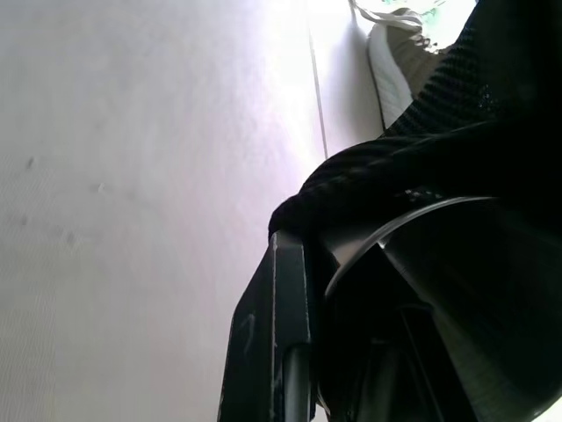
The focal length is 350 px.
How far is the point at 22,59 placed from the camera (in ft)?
0.362

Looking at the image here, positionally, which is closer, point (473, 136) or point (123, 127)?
point (473, 136)

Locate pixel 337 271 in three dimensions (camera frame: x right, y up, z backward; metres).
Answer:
(0.011, -0.011, -0.064)

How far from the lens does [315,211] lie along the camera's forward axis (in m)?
0.076

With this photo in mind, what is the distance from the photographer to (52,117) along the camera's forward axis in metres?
0.113

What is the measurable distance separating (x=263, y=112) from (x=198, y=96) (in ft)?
0.179

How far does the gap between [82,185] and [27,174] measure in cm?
1.6

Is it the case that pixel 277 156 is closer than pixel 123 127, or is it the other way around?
pixel 123 127

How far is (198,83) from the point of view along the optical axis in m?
0.175

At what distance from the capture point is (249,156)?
0.194m

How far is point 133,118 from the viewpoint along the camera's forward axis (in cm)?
13.9

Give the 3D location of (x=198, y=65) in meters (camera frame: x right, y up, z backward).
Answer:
(-0.041, 0.075, -0.178)

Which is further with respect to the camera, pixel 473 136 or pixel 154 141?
pixel 154 141

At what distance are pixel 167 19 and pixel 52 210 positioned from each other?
11.3cm

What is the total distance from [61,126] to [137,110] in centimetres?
3.3

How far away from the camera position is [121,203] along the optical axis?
0.412 feet

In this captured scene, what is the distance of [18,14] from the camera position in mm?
113

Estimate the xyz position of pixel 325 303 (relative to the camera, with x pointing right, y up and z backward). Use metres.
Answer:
(0.009, -0.017, -0.063)

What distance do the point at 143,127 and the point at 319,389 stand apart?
4.75 inches

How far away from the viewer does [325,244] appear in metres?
0.071

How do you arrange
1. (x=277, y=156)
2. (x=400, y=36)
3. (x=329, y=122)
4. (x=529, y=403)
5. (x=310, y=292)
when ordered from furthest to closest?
(x=400, y=36) > (x=329, y=122) > (x=277, y=156) > (x=529, y=403) > (x=310, y=292)

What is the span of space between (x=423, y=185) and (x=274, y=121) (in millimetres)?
165

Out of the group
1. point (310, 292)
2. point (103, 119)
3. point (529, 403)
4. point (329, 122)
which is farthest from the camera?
point (329, 122)
